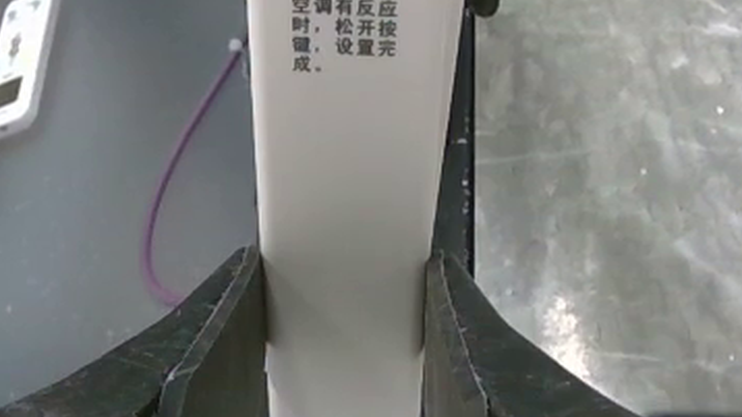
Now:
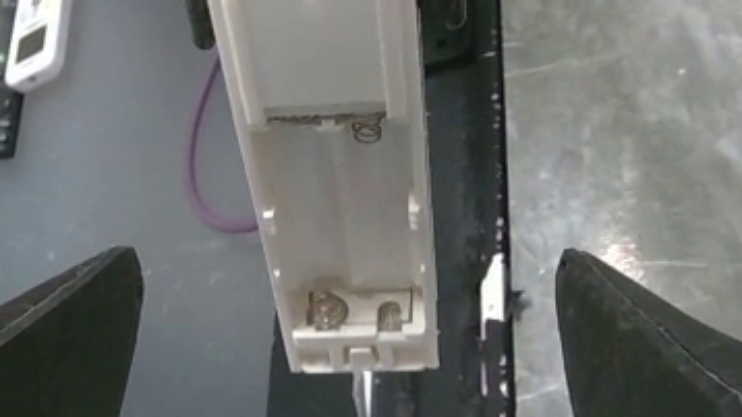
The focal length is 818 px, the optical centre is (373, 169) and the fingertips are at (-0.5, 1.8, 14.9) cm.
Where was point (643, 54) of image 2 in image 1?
[607, 153]
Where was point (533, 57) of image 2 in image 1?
[504, 147]
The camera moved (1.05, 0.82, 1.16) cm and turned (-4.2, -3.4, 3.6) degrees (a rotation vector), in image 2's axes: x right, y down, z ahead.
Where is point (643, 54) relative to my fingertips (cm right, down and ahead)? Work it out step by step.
Same point in image 1: (607, 153)
Lens distortion: small
Corrected for the turn = (607, 153) rotated by (4.2, 3.4, -3.6) degrees = (658, 75)
Shift in y = 75 - 54 = 21 px
Pixels from centre = 75 - 169 = -94 px
Depth = (focal length * move down - pixels from centre * move ahead) / shift = (818 * 0.82 - (-94) * 1.16) / 21 = (670.76 - (-109.04)) / 21 = 779.8 / 21 = 37.1 cm
Right of the camera = (x - centre x) * depth / focal length = (643 - 373) * 37.1 / 818 = 12.2 cm
Down from the camera = (y - centre y) * depth / focal length = (54 - 169) * 37.1 / 818 = -5.2 cm
From the fingertips = (right, down, depth) - fingertips = (12.2, -5.2, 37.1) - (-0.5, 1.8, 14.9) = (12.7, -7.0, 22.2) cm
Between the fingers? no
